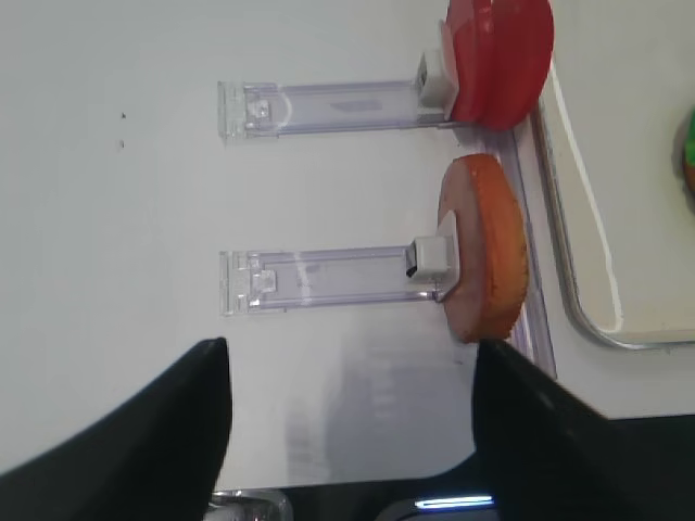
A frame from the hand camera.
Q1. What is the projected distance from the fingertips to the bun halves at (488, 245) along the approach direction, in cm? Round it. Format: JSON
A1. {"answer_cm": 10}

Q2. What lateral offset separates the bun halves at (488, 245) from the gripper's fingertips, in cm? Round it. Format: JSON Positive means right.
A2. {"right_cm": 6}

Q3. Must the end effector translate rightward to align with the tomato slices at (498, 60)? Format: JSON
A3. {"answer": true}

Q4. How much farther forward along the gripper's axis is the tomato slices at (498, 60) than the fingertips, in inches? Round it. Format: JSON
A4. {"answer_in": 8}

